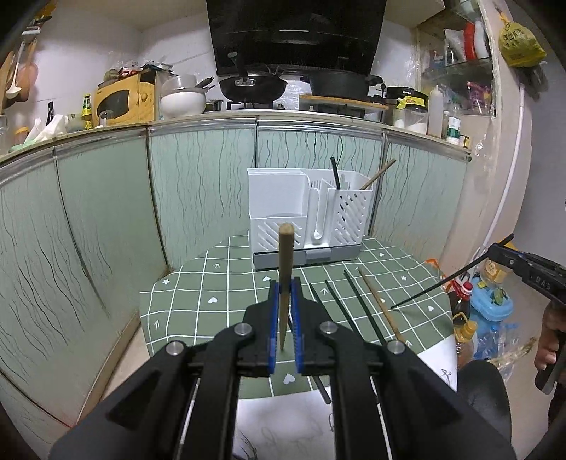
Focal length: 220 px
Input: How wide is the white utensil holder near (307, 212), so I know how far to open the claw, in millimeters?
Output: about 165 mm
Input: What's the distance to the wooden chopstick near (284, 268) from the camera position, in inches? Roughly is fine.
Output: about 4 in
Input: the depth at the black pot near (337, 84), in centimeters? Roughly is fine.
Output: about 76 cm
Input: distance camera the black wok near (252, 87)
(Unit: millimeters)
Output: about 763 mm
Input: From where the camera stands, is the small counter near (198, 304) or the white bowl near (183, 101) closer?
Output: the small counter
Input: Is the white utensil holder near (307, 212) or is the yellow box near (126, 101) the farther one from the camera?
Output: the yellow box
